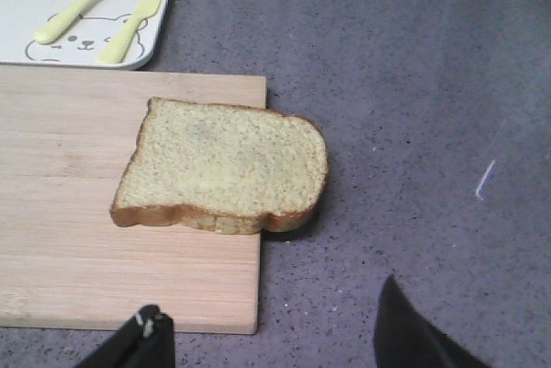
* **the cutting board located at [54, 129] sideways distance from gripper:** 17.2 cm to the left
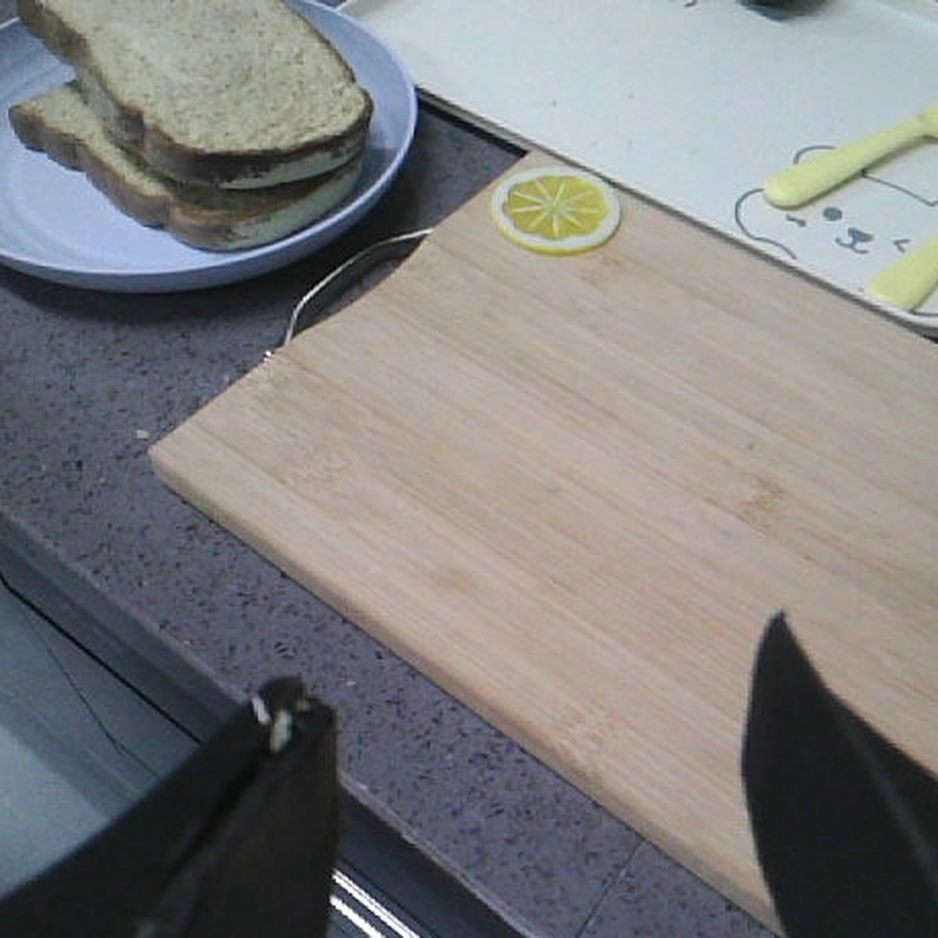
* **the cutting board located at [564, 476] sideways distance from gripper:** 1.3 cm to the right
